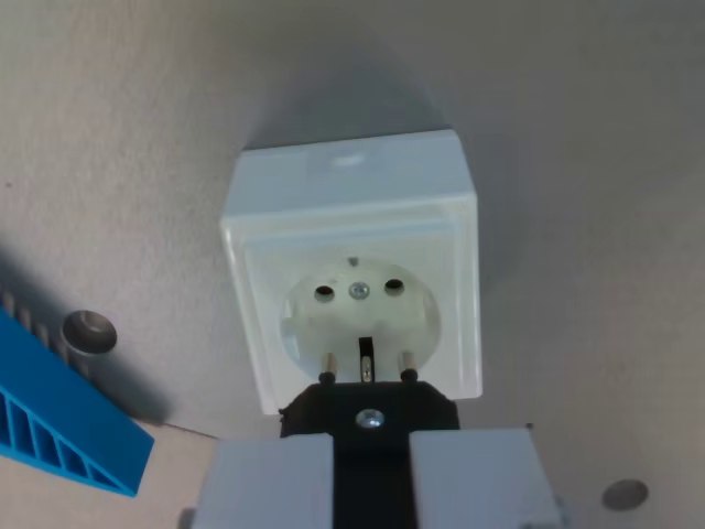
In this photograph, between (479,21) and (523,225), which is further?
(523,225)

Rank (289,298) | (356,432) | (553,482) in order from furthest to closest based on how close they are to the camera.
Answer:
(553,482), (289,298), (356,432)

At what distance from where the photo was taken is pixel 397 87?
18.3 cm

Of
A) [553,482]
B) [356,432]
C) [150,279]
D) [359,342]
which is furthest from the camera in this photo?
[553,482]

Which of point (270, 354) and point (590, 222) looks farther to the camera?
point (590, 222)

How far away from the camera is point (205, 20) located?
17.5 cm

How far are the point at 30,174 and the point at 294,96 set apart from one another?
83mm

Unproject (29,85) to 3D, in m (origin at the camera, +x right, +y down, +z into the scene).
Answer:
(-0.090, -0.052, 0.185)

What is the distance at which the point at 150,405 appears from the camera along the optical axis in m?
0.243

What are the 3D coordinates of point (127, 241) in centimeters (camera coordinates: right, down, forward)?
(-7.2, -1.0, 20.9)

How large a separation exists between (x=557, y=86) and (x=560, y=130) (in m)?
0.013

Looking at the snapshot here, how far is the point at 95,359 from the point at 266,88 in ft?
0.379

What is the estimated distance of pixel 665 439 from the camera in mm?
249

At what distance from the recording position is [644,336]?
8.86 inches

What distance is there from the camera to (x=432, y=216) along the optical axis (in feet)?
0.501

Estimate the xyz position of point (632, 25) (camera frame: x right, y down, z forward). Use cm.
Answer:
(7.2, -6.5, 17.4)

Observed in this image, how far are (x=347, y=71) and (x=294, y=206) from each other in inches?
1.88

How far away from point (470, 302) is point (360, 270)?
0.031 meters

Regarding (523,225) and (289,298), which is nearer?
(289,298)

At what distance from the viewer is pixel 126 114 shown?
18.8cm

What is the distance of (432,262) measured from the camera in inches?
6.17

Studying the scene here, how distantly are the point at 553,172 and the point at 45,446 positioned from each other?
0.581 ft

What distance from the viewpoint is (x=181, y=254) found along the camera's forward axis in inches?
8.30
